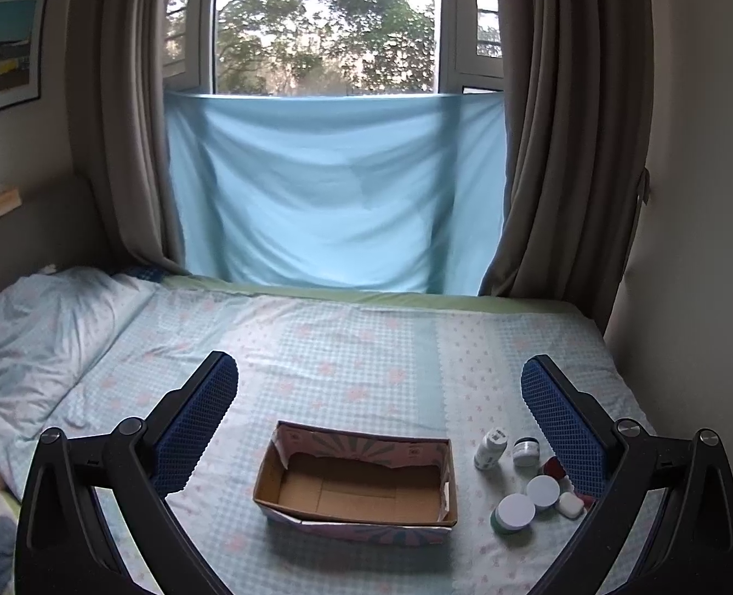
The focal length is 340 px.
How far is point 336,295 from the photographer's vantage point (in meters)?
1.087

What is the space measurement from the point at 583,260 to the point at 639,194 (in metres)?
0.312

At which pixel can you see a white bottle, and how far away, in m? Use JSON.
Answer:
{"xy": [489, 449], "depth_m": 0.542}

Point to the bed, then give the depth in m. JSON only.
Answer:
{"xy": [327, 352], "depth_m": 0.877}

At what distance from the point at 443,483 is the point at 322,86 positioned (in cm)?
118.1

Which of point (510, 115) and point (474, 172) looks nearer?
point (510, 115)

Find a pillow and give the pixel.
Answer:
(25, 341)

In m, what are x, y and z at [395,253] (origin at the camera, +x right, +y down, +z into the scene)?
(0.107, -0.166, 1.265)

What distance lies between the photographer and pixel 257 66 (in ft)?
3.143

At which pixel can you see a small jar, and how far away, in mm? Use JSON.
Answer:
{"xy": [525, 452], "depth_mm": 556}

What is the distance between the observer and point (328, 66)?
0.944 meters

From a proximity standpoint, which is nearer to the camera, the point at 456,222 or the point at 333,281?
the point at 456,222

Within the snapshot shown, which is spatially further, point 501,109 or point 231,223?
point 231,223

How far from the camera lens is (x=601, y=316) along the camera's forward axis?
3.267ft

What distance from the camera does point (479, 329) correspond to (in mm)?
930

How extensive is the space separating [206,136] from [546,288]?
1371mm

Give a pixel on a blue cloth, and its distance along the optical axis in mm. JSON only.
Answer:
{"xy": [335, 193], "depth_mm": 1152}

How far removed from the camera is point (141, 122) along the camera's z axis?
85.8 centimetres

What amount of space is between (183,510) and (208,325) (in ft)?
1.914

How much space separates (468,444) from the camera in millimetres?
635

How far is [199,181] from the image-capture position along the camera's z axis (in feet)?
3.906

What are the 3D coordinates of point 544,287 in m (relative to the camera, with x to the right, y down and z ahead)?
(0.608, -0.023, 1.048)
